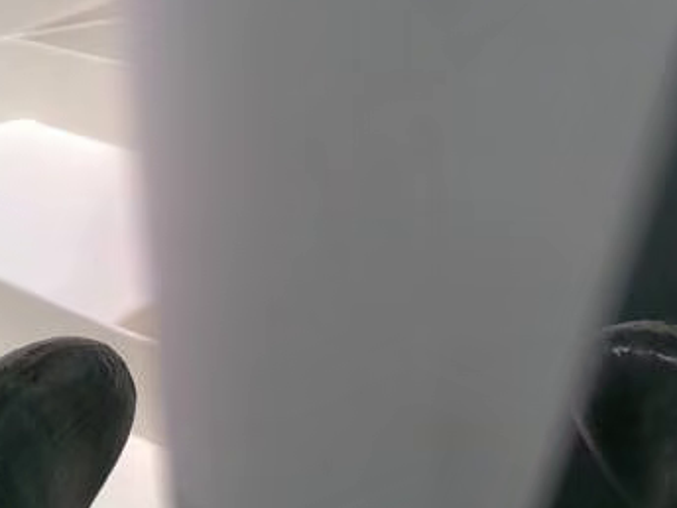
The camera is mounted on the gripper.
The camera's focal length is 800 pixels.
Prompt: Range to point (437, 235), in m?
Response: That's 0.061 m.

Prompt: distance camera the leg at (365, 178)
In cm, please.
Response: I'd estimate 5.9 cm.

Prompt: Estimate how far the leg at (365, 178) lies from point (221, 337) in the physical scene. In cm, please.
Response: I'd say 2.2 cm.

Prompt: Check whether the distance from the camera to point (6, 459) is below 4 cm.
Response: no

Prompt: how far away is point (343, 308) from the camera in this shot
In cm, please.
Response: Looks like 6.3 cm.

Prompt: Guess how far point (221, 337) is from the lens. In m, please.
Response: Around 0.071 m.

